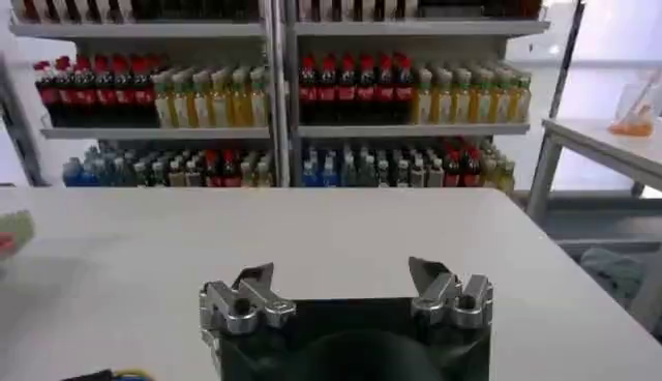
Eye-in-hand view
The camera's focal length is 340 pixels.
| camera-to-spot at column 565, row 319 distance | 35.1 cm |
| camera-to-spot at column 566, row 146 distance | 108.2 cm |
| d_depth(the spot at column 137, row 22, the spot at column 180, row 252) | 73.8 cm |
| distance camera to the spot at column 23, row 145 | 193.8 cm |
| farther from camera (the spot at column 432, row 145 vs the spot at column 26, row 329) | The spot at column 432, row 145 |
